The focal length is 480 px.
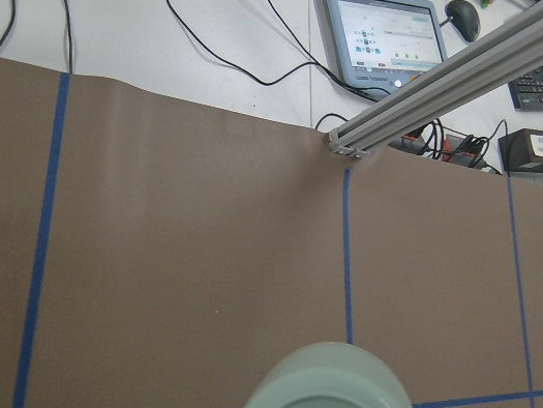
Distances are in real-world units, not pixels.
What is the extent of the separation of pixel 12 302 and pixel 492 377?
71.6 cm

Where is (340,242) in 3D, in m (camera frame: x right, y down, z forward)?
(0.101, 0.057, 0.696)

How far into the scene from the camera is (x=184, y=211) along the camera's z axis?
23.45 inches

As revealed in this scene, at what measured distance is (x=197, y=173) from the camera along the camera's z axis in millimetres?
615

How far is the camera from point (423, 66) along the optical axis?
0.996 m

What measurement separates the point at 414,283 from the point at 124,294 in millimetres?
439

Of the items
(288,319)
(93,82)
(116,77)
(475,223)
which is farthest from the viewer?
(475,223)

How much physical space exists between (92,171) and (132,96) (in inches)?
4.27

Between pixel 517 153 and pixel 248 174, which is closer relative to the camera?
pixel 248 174

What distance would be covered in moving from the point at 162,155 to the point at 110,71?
0.633 feet

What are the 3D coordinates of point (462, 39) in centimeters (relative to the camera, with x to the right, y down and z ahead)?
(45.6, -39.1, 113.0)

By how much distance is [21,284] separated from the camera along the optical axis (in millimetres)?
496

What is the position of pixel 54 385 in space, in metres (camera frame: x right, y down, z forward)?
(-0.218, 0.183, 0.489)

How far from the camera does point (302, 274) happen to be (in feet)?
2.146

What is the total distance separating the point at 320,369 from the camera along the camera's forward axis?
162 millimetres

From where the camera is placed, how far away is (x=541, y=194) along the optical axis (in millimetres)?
963

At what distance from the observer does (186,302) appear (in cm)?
57.1

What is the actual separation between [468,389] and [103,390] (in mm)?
552

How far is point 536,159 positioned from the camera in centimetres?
105.2

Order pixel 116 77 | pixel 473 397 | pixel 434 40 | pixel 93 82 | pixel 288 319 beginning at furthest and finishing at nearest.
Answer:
1. pixel 434 40
2. pixel 473 397
3. pixel 116 77
4. pixel 288 319
5. pixel 93 82

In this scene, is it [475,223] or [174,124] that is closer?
[174,124]

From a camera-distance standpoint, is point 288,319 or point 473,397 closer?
point 288,319

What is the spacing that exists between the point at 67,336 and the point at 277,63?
56.3 cm
